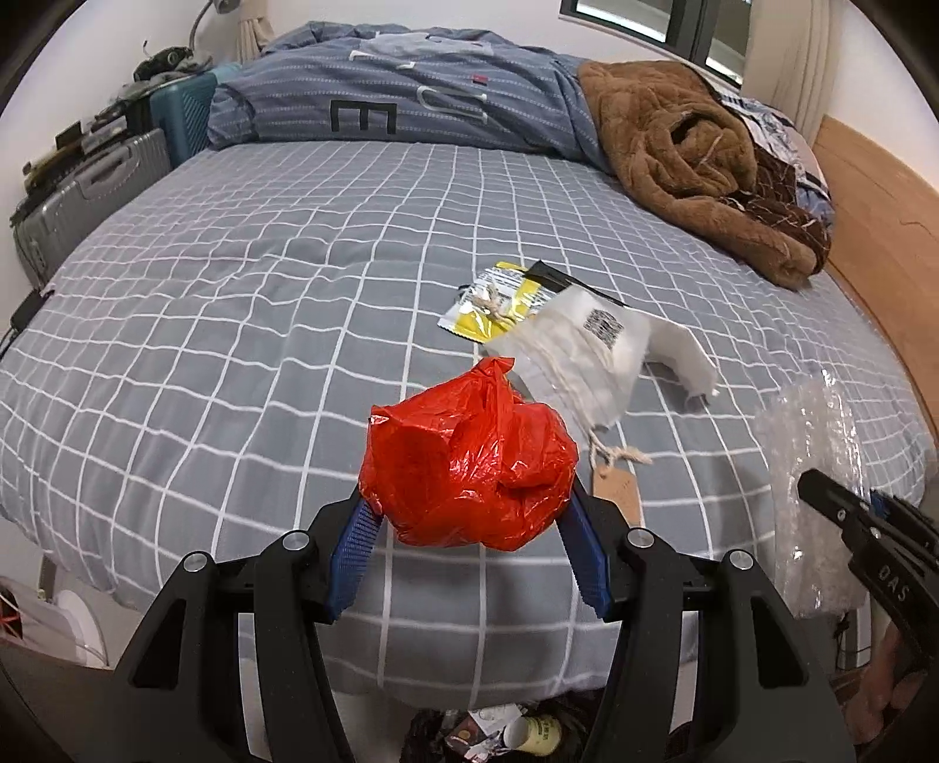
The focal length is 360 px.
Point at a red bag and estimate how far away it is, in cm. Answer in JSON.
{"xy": [464, 462], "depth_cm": 9.0}
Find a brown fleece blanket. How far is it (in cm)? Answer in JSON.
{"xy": [679, 152], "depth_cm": 55.4}
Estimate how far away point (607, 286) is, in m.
0.34
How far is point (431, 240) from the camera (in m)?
0.36
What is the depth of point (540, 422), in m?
0.10
